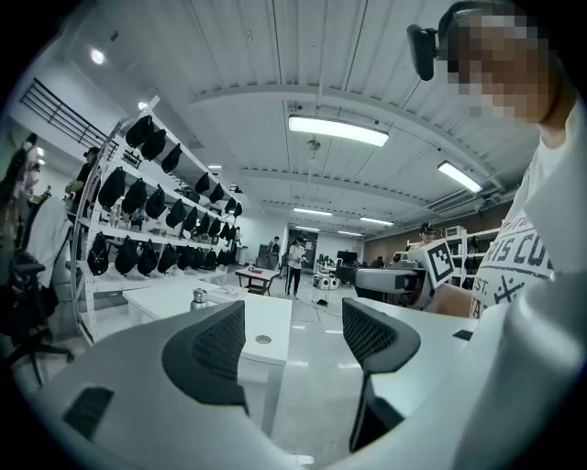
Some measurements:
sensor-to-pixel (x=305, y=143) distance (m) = 2.06
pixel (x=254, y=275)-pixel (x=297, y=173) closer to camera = pixel (x=254, y=275)
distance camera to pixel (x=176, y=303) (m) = 0.50
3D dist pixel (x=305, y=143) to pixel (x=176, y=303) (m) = 2.52
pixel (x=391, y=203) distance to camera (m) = 3.43
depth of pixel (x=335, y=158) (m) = 2.27
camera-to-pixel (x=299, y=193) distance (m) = 3.91
